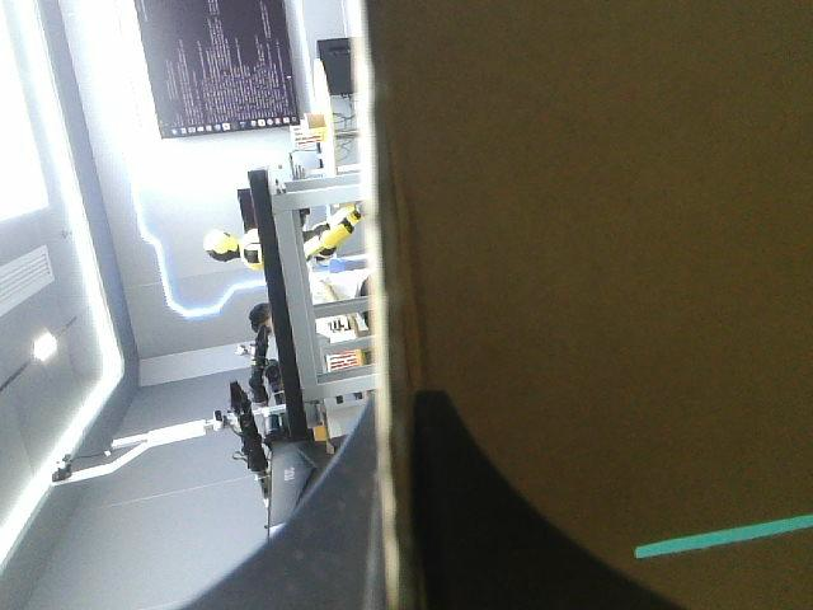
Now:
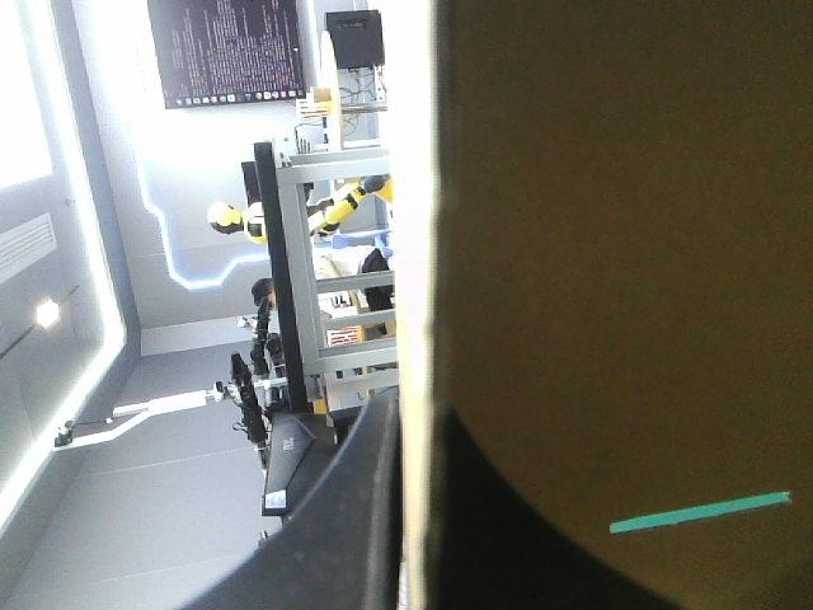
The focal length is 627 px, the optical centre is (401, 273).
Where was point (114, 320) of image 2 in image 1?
[112, 351]
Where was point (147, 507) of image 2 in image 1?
[148, 541]
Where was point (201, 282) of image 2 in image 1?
[199, 310]
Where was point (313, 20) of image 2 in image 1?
[305, 48]
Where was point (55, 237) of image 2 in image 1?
[52, 269]
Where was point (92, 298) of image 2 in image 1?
[89, 329]
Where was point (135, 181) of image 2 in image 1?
[131, 211]
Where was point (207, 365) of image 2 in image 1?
[206, 394]
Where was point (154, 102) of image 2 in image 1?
[149, 132]
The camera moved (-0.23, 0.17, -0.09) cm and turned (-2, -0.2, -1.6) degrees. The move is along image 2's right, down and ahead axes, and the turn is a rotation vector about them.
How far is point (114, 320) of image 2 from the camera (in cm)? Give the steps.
In image 1: (112, 351)
Lens distortion: small
With the camera's turn undone = (112, 351) rotated by (2, 0.2, 1.6) degrees = (114, 321)
Shift in y = 321 - 320 = 1 px, too small to triangulate
Estimated depth ≈ 437.4 cm
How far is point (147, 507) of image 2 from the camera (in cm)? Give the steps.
In image 1: (148, 541)
Lens distortion: small
With the camera's turn undone = (148, 541) rotated by (2, 0.2, 1.6) degrees = (147, 508)
Shift in y = 508 - 507 = 1 px, too small to triangulate
Estimated depth ≈ 340.2 cm
